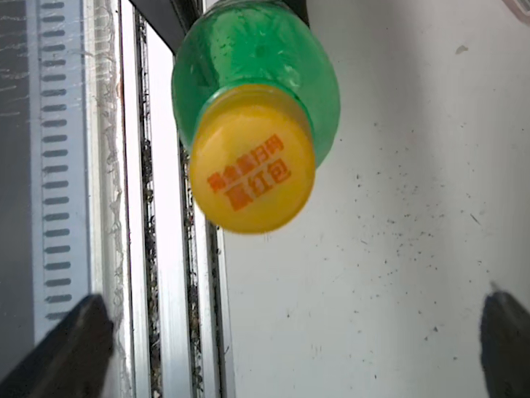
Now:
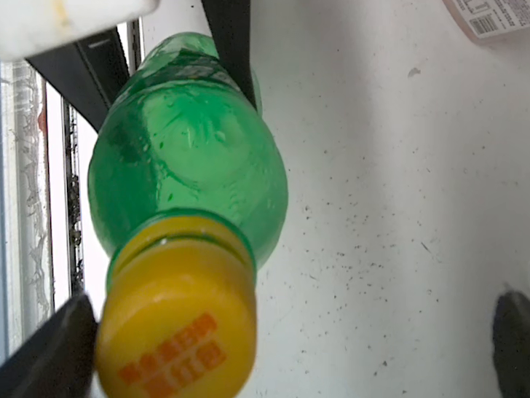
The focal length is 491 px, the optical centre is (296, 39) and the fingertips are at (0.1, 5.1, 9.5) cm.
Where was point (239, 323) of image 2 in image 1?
[303, 151]
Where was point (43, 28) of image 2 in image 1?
out of view
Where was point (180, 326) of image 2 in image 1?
[255, 144]
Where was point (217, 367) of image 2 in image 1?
[283, 182]
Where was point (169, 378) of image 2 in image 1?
[246, 188]
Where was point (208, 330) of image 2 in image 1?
[277, 149]
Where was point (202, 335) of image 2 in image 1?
[272, 153]
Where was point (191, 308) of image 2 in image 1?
[263, 130]
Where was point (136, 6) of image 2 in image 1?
out of view
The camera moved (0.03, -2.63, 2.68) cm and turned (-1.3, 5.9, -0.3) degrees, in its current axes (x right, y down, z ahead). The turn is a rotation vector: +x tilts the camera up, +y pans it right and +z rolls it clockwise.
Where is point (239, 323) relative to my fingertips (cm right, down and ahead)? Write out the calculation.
In image 1: (303, 151)
Lens distortion: small
Without the rotation = (303, 151) rotated by (1.3, -5.9, 0.3) degrees = (252, 140)
Disparity in y = 140 − 323 = -183 px
Pixels from centre = 140 − 39 = 101 px
Depth = (focal length × move down − pixels from centre × move ahead) / disparity = (491 × (-2.63) − 101 × 2.68) / (-183) = (-1291.33 − 270.68) / (-183) = -1562.01 / (-183) = 8.5 cm
Right of the camera ≈ -1.0 cm
Down from the camera ≈ 4.6 cm
From the fingertips = (right, down, depth) − fingertips = (-1.0, 4.6, 8.5) − (0.1, 5.1, 9.5) = (-1.1, -0.5, -1.0) cm
Between the fingers? yes
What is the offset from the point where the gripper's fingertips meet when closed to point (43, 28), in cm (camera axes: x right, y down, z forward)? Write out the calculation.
In image 1: out of view, so can't triangulate
Depth ≈ 8.9 cm
Right of the camera = (x − centre x) × depth / focal length = (43 − 296) × 8.9 / 491 = -4.6 cm
Down from the camera = (y − centre y) × depth / focal length = (28 − 39) × 8.9 / 491 = -0.2 cm
From the fingertips = (right, down, depth) − fingertips = (-4.6, -0.2, 8.9) − (0.1, 5.1, 9.5) = (-4.7, -5.3, -0.6) cm
Between the fingers? no
